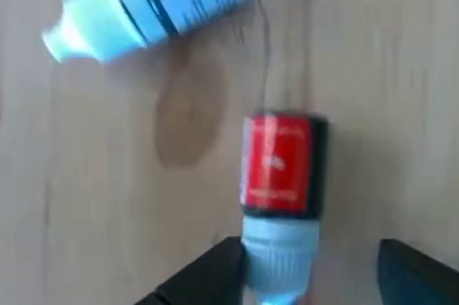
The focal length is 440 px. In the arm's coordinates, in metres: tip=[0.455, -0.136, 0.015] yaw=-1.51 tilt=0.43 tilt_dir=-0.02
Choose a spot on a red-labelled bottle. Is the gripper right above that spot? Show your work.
Red-labelled bottle: pixel (279, 173)
Where the gripper would land: (319, 260)
Error right in the picture ≈ -0.011 m
Error up in the picture ≈ 0.019 m
Picture right, in the arm's axes = (cos(yaw), sin(yaw)) = (cos(-1.51), sin(-1.51)) = (0.061, -0.998)
Picture up, in the arm's axes = (-sin(yaw), cos(yaw)) = (0.998, 0.061)
Move = error right × picture right + error up × picture up = -0.011 × (0.061, -0.998) + 0.019 × (0.998, 0.061) = (0.018, 0.012) m
Goal = tip + move = (0.455, -0.136) + (0.018, 0.012) = (0.473, -0.124) m
Distance to move = √(0.018² + 0.012²) = 0.022 m
Lined up (within 0.02 m)? 0.022 ≥ 0.02, so no
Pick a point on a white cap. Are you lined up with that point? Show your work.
White cap: pixel (101, 19)
Where the gripper would land: (319, 260)
Error right in the picture ≈ -0.048 m
Error up in the picture ≈ 0.051 m
Picture right, in the arm's axes = (cos(yaw), sin(yaw)) = (cos(-1.51), sin(-1.51)) = (0.061, -0.998)
Picture up, in the arm's axes = (-sin(yaw), cos(yaw)) = (0.998, 0.061)
Move = error right × picture right + error up × picture up = -0.048 × (0.061, -0.998) + 0.051 × (0.998, 0.061) = (0.048, 0.051) m
Goal = tip + move = (0.455, -0.136) + (0.048, 0.051) = (0.503, -0.085) m
Distance to move = √(0.048² + 0.051²) = 0.070 m
Lined up (within 0.02 m)? 0.070 ≥ 0.02, so no
